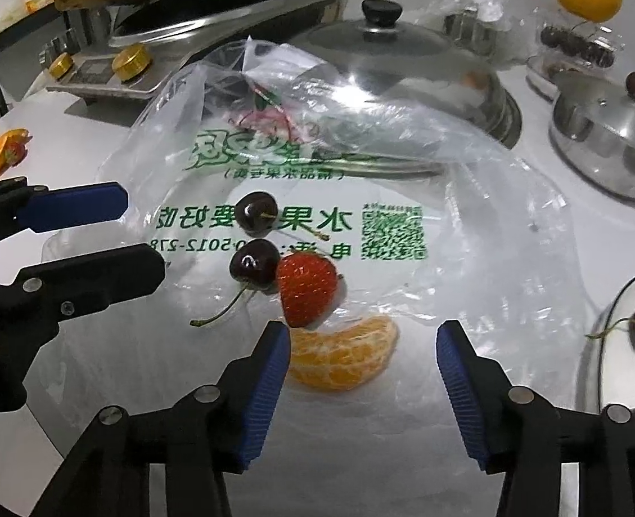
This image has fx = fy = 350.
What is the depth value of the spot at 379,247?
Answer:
approximately 21.4 cm
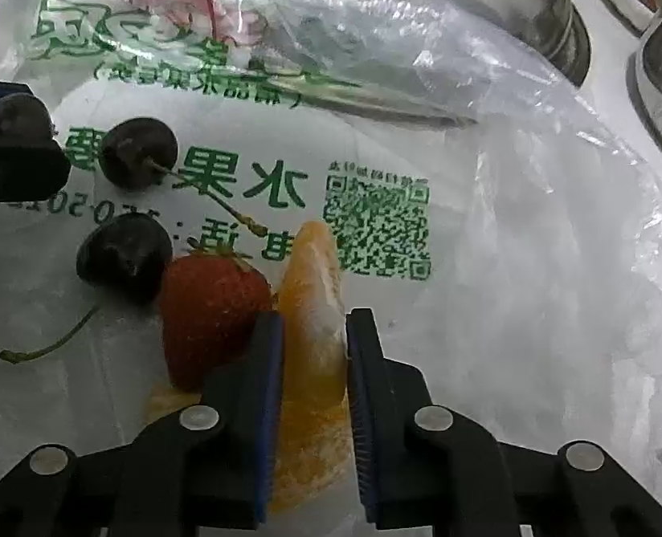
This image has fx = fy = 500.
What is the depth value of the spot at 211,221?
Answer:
approximately 16.9 cm
